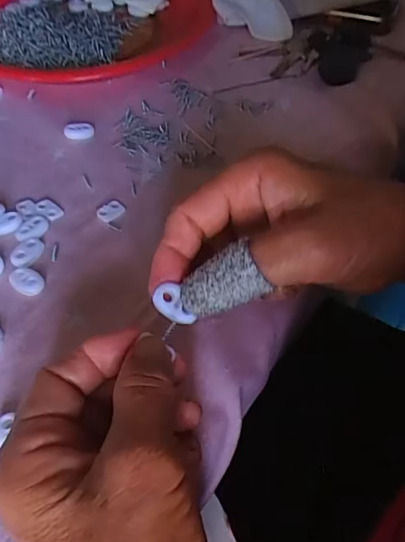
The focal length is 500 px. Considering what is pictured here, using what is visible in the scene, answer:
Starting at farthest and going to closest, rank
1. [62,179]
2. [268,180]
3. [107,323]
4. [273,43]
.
[273,43] → [62,179] → [107,323] → [268,180]

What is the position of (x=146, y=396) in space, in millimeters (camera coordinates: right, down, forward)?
(-20, 46, 181)

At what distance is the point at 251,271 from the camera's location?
0.207m

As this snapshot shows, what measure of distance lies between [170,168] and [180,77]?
0.125 m

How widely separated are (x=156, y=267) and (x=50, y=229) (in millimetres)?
125

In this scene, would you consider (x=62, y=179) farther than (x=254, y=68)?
No

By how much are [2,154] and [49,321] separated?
0.168 meters

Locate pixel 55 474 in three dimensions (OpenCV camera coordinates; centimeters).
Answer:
(-5.0, 6.9, 16.7)

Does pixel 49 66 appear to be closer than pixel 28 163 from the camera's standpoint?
No

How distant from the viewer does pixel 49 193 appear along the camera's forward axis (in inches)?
13.83

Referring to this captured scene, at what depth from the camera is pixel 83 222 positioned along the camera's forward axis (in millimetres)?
330

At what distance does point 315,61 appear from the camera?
0.461m

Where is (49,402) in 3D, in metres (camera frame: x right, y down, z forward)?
(-0.059, 0.051, 0.191)

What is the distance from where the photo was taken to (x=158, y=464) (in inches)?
6.29

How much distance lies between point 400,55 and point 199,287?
37.6cm

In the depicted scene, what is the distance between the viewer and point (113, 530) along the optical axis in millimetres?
148

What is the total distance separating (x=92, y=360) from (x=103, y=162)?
0.648 feet

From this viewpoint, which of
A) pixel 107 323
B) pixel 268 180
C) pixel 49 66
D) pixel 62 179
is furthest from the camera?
pixel 49 66

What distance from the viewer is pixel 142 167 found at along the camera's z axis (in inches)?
14.51

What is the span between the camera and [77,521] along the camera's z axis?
154mm

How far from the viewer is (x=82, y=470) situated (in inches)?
6.72

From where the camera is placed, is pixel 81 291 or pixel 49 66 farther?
pixel 49 66

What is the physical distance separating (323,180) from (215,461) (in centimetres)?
14.1
